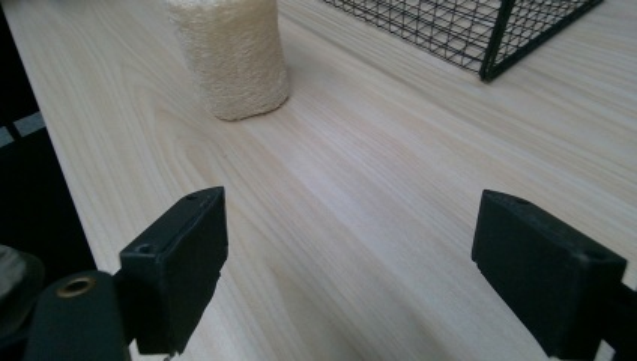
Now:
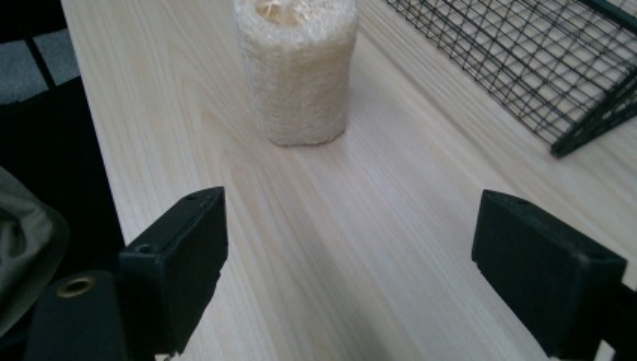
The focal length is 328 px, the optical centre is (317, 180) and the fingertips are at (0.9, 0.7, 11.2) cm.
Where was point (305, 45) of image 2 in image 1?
[223, 3]
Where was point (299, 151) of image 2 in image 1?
[249, 122]
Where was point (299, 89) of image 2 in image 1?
[231, 52]
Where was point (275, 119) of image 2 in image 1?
[218, 91]
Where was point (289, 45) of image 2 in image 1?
[208, 4]
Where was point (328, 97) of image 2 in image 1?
[261, 60]
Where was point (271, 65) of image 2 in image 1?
[198, 29]
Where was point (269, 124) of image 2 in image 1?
[214, 98]
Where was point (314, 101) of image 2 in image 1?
[249, 65]
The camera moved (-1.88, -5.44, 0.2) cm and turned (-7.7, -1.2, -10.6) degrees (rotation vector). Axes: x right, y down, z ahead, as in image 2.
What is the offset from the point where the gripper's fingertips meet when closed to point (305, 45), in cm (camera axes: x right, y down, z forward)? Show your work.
In image 1: (223, 3)
Lens distortion: small
With the camera's turn undone = (223, 3) rotated by (7.7, 1.2, 10.6) degrees = (263, -73)
Disparity in y = -73 - 45 = -118 px
Pixels from centre = -73 - 180 = -253 px
Depth = (focal length * move down - pixels from centre * move ahead) / disparity = (328 * (-5.44) - (-253) * 0.2) / (-118) = (-1784.32 - (-50.6)) / (-118) = -1733.72 / (-118) = 14.7 cm
Right of the camera = (x - centre x) * depth / focal length = (305 - 317) * 14.7 / 328 = -0.5 cm
Down from the camera = (y - centre y) * depth / focal length = (45 - 180) * 14.7 / 328 = -6.1 cm
From the fingertips = (right, down, depth) - fingertips = (-0.5, -6.1, 14.7) - (0.9, 0.7, 11.2) = (-1.4, -6.8, 3.5) cm
Between the fingers? no
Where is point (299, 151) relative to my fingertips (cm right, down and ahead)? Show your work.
In image 1: (249, 122)
Lens distortion: small
With the camera's turn undone = (249, 122) rotated by (7.7, 1.2, 10.6) degrees = (270, 64)
Disparity in y = 64 - 151 = -87 px
Pixels from centre = 64 - 180 = -116 px
Depth = (focal length * move down - pixels from centre * move ahead) / disparity = (328 * (-5.44) - (-116) * 0.2) / (-87) = (-1784.32 - (-23.2)) / (-87) = -1761.12 / (-87) = 20.2 cm
Right of the camera = (x - centre x) * depth / focal length = (299 - 317) * 20.2 / 328 = -1.1 cm
Down from the camera = (y - centre y) * depth / focal length = (151 - 180) * 20.2 / 328 = -1.8 cm
From the fingertips = (right, down, depth) - fingertips = (-1.1, -1.8, 20.2) - (0.9, 0.7, 11.2) = (-2.0, -2.5, 9.0) cm
Between the fingers? no
